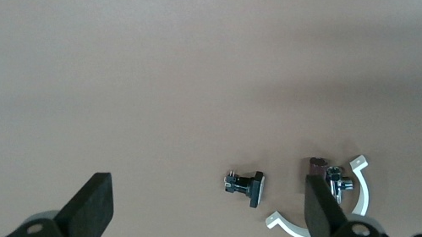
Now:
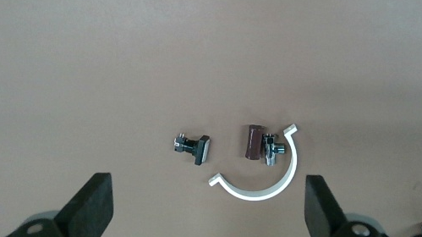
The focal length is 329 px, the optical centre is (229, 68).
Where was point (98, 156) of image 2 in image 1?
[141, 197]
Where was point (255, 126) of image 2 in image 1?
[317, 160]
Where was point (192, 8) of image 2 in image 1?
[234, 29]
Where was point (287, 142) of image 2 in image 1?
[355, 176]
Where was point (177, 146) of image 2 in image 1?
[228, 186]
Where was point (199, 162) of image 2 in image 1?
[254, 205]
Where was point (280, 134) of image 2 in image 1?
[346, 166]
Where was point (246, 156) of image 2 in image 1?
hidden
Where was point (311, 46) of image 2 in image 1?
[381, 64]
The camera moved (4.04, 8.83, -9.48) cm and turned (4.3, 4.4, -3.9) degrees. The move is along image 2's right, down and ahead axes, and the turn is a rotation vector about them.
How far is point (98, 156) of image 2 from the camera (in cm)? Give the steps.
Match in image 1: (141, 197)
Lens distortion: small
Without the rotation = (141, 197) rotated by (-4.3, -4.4, 3.9) degrees = (100, 223)
Shift in y = 223 − 156 = 67 px
Pixels from centre = 223 − 68 = 155 px
Depth = (focal length × move down − pixels from centre × move ahead) / shift = (329 × 8.83 − 155 × (-9.48)) / 67 = (2905.07 − (-1469.4)) / 67 = 4374.47 / 67 = 65.3 cm
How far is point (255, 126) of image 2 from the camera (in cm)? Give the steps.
Match in image 1: (317, 160)
Lens distortion: small
Without the rotation = (317, 160) rotated by (-4.3, -4.4, 3.9) degrees = (285, 190)
Shift in y = 190 − 126 = 64 px
Pixels from centre = 190 − 68 = 122 px
Depth = (focal length × move down − pixels from centre × move ahead) / shift = (329 × 8.83 − 122 × (-9.48)) / 64 = (2905.07 − (-1156.56)) / 64 = 4061.63 / 64 = 63.5 cm
